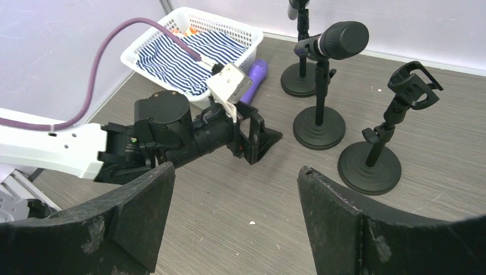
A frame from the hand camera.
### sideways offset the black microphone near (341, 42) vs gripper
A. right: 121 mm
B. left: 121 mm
A

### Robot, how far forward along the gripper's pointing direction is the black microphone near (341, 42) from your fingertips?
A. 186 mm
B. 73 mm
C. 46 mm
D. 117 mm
A

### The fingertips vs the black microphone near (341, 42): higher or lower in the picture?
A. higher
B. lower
B

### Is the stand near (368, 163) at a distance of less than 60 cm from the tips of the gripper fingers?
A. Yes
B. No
A

